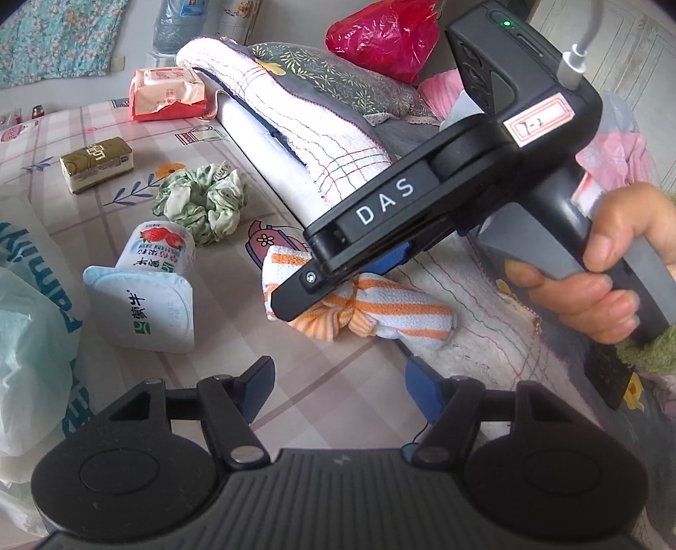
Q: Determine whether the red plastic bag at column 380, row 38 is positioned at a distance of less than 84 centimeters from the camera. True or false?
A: True.
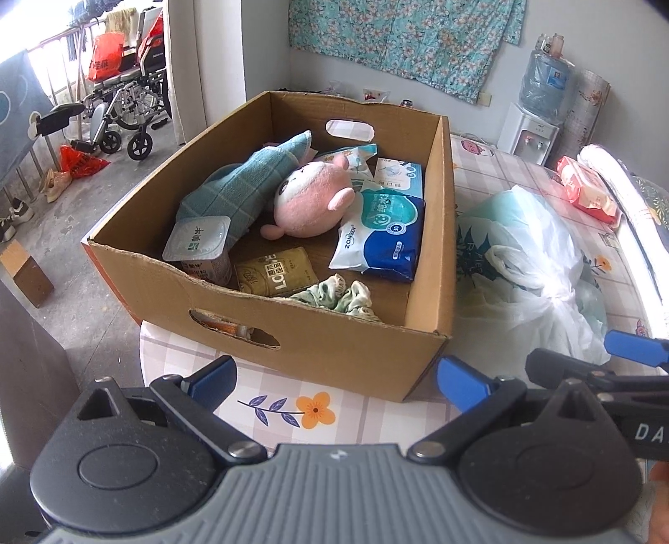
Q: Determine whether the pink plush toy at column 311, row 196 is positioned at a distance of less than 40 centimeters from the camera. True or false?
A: True.
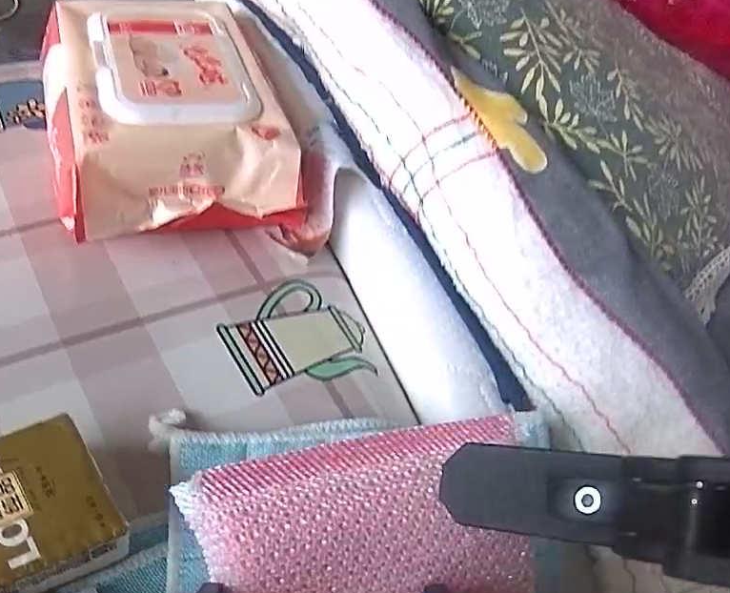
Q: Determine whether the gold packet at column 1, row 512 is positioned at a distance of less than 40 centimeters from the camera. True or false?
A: True.
